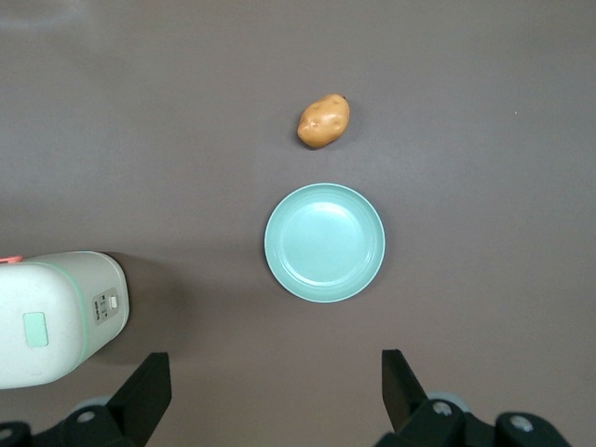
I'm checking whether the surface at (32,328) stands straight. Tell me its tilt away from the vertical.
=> 87°
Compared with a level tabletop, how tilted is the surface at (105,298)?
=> 88°
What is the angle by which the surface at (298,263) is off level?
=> 2°
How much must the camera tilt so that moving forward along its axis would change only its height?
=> 4°
